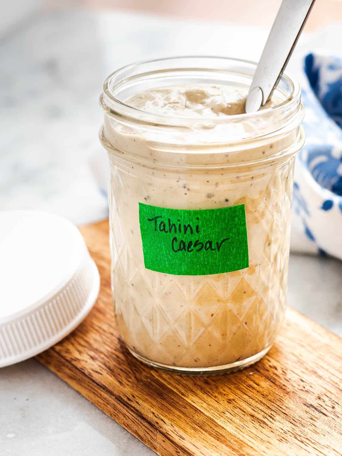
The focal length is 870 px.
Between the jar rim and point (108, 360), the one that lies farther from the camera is point (108, 360).
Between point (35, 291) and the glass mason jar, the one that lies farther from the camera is point (35, 291).
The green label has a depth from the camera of 296 millimetres.
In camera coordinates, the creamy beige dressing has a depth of 307 millimetres.
